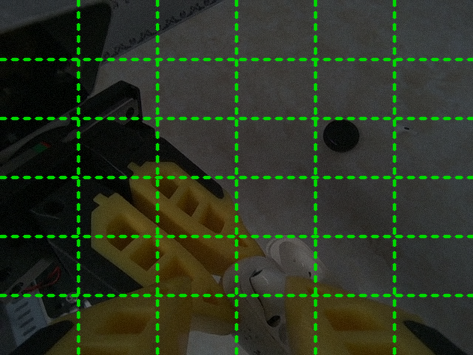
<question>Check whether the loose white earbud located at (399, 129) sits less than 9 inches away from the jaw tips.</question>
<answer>no</answer>
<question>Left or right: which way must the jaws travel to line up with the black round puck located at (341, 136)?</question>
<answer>right</answer>
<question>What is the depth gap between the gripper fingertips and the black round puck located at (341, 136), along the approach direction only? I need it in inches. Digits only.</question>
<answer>12.6</answer>
